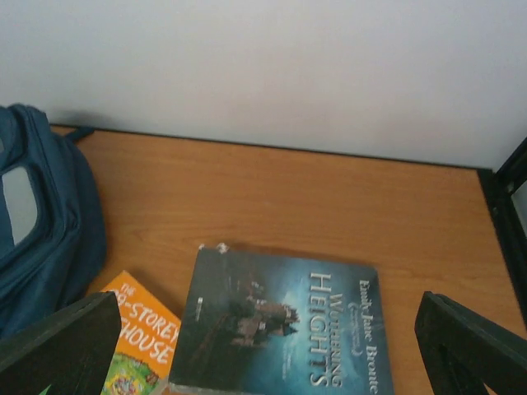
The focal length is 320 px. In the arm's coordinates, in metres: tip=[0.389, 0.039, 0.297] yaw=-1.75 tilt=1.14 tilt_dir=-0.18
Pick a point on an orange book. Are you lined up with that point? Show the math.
Orange book: pixel (142, 361)
Where the gripper would land, going straight down: below the picture
Error right in the picture: about -0.127 m
Error up in the picture: about 0.043 m
Picture right, in the arm's axes = (cos(yaw), sin(yaw)) = (cos(-1.75), sin(-1.75)) = (-0.178, -0.984)
Picture up, in the arm's axes = (-sin(yaw), cos(yaw)) = (0.984, -0.178)
Move = error right * picture right + error up * picture up = -0.127 * (-0.178, -0.984) + 0.043 * (0.984, -0.178) = (0.065, 0.117) m
New position = tip + move = (0.389, 0.039) + (0.065, 0.117) = (0.454, 0.156) m
Length of the move = sqrt(0.065^2 + 0.117^2) = 0.134 m
Lined up (within 0.02 m)? 0.134 >= 0.02, so no
